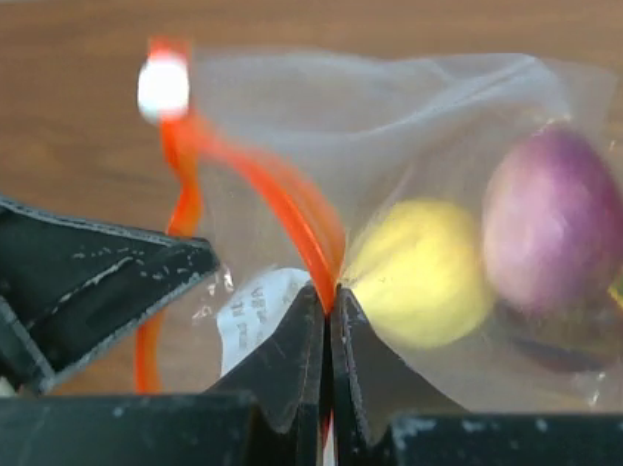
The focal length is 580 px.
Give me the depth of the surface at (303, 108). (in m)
~0.434 m.
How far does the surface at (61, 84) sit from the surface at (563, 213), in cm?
~45.1 cm.
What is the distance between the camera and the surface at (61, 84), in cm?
~53.9 cm.
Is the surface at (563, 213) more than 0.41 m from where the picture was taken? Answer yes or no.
No.
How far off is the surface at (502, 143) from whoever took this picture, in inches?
~15.0 in.
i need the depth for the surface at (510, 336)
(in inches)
~14.0 in.
